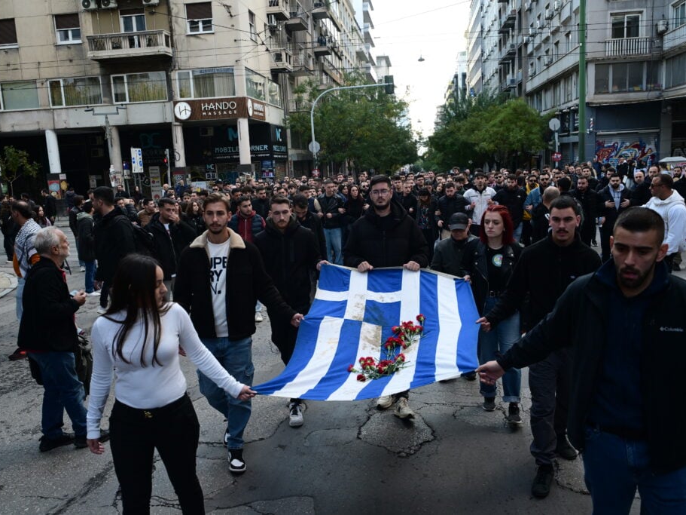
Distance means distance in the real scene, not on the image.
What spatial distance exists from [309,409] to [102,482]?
1971 mm

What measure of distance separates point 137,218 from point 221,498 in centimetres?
941

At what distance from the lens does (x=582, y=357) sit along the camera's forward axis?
9.17 feet

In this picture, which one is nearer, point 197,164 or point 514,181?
point 514,181

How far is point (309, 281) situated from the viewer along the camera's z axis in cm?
613

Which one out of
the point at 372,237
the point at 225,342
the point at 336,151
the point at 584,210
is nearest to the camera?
the point at 225,342

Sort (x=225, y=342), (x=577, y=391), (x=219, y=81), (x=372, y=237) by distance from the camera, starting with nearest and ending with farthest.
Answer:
1. (x=577, y=391)
2. (x=225, y=342)
3. (x=372, y=237)
4. (x=219, y=81)

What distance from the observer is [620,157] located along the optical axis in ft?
118

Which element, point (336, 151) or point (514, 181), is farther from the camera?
point (336, 151)

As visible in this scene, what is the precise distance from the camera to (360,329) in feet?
17.5

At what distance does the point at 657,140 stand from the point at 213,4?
2772cm

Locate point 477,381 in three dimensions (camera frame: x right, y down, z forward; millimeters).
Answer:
(1458, 1344, 6495)

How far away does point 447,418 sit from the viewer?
5512 millimetres

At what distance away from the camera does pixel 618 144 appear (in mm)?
37328

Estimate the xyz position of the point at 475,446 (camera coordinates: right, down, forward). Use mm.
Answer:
(1086, 1542, 4921)

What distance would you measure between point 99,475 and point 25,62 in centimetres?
3789

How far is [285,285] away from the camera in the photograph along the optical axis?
5890 millimetres

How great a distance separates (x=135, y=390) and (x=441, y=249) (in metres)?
3.61

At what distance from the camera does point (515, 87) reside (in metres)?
60.0

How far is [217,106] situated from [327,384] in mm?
33090

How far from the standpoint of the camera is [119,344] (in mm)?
3274

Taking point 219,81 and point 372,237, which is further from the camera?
point 219,81

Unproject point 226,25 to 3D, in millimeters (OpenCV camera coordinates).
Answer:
(-6696, -13313, 34645)
